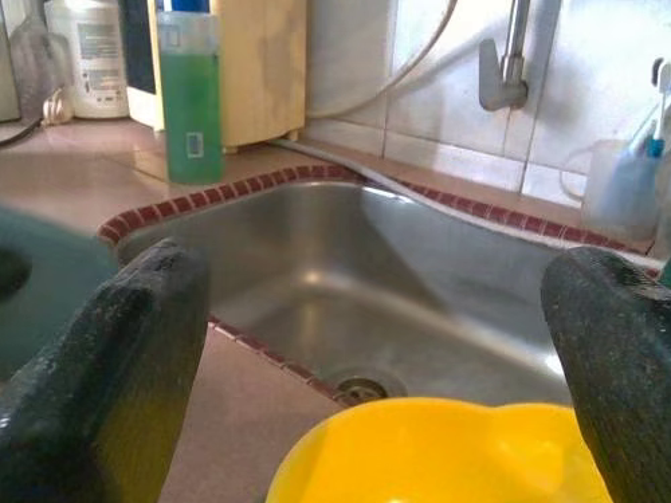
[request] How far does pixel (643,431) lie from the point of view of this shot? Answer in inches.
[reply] Looks like 2.8 inches.
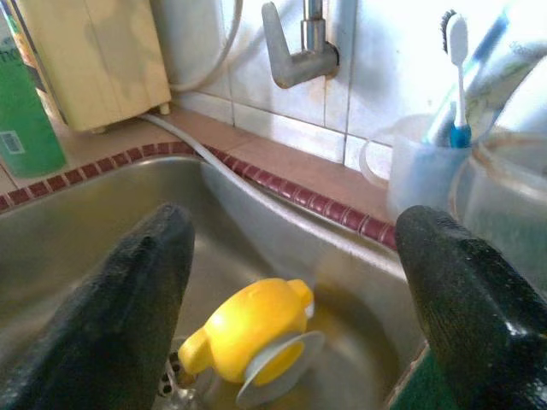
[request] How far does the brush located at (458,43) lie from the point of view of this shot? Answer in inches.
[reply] Looks like 6.8 inches.
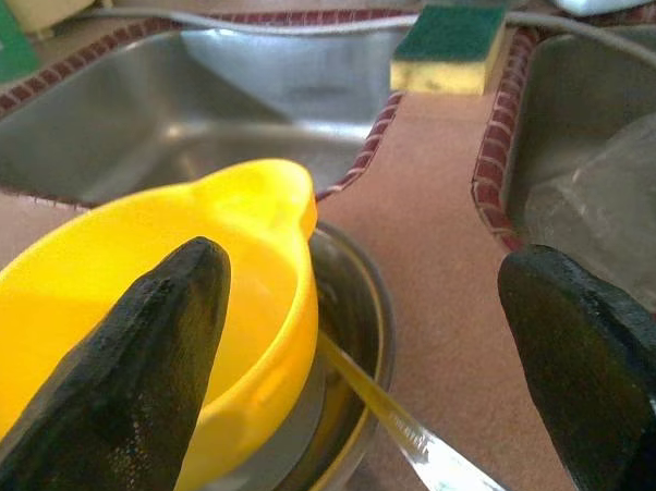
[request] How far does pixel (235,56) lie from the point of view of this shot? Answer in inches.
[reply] Looks like 20.8 inches.
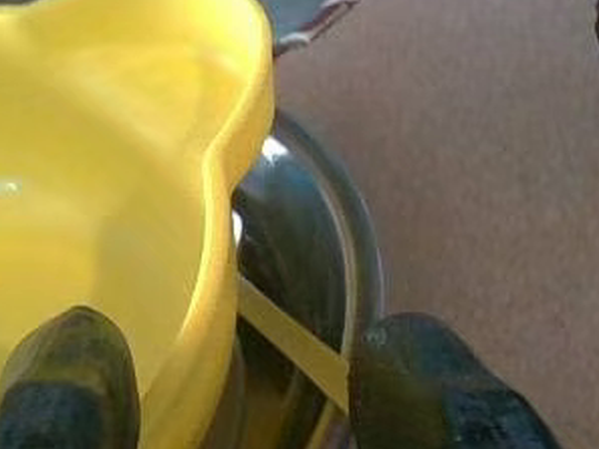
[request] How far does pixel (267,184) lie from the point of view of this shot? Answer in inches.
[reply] Looks like 7.4 inches.
